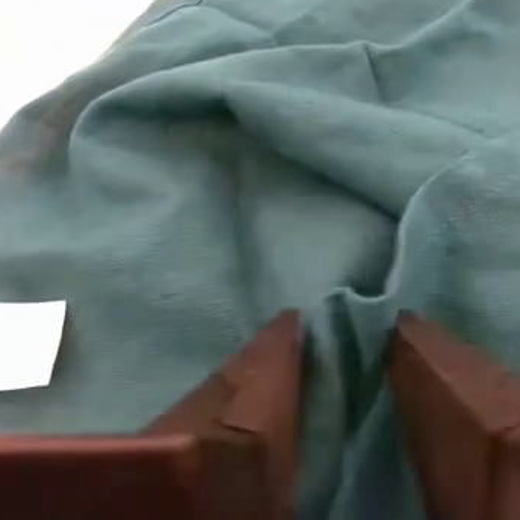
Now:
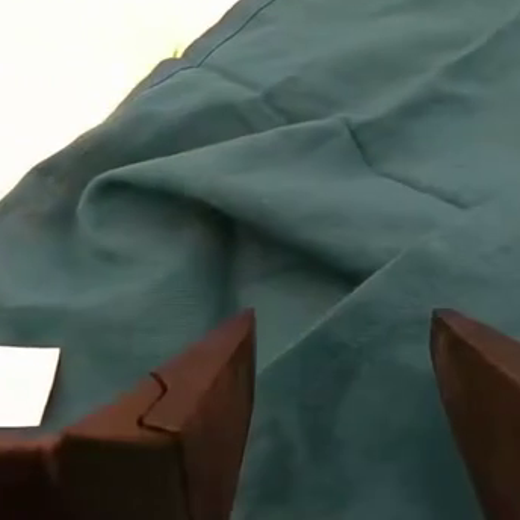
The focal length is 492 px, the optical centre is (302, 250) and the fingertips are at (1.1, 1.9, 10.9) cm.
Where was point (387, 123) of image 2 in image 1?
[409, 56]
